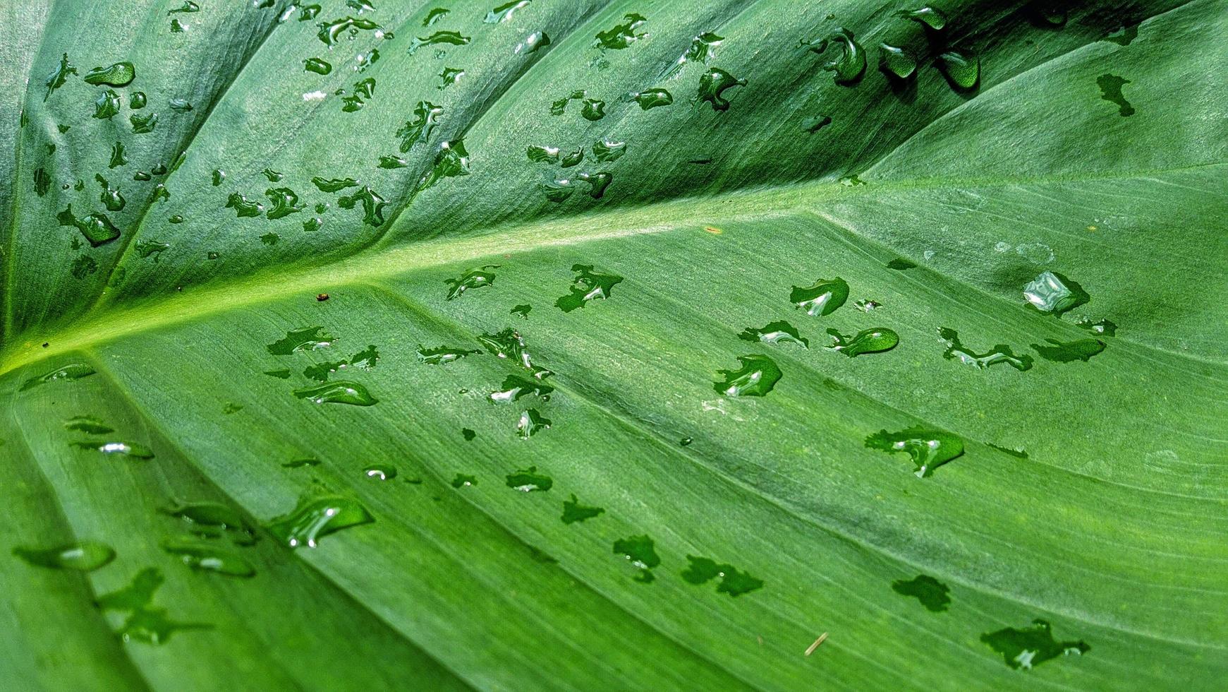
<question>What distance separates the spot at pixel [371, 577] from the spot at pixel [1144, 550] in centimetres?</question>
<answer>11.4cm.</answer>
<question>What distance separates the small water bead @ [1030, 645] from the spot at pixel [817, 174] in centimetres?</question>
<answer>9.5cm.</answer>
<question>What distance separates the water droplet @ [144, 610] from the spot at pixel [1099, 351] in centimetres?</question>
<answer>15.3cm.</answer>
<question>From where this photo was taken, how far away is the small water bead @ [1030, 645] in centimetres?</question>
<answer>15.0cm.</answer>
